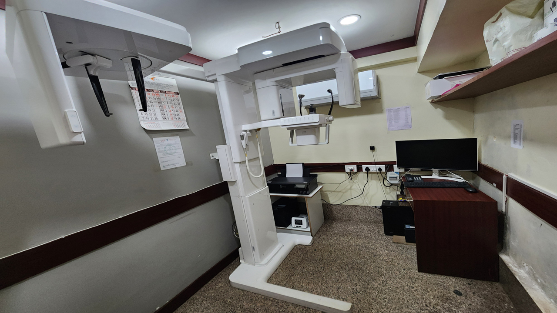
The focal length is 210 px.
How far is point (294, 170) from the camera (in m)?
2.551
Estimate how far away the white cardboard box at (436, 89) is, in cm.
171.4
